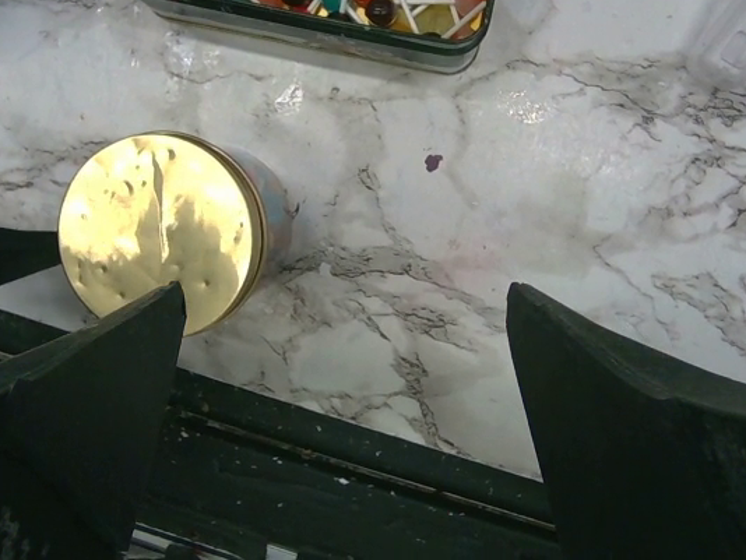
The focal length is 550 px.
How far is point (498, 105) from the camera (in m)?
0.267
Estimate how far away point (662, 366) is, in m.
0.088
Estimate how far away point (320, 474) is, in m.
0.286
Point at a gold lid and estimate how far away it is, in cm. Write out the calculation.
Position in the image: (157, 214)
Edges: (62, 210), (262, 251)
Span in pixels = sqrt((262 - 62)^2 + (251 - 210)^2) = 204 px
Physical span ≈ 8.3 cm
Distance = focal length * physical span / span in pixels = 550 * 8.3 / 204 = 22.4 cm
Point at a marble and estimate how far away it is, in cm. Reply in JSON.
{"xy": [573, 168], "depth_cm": 26.5}
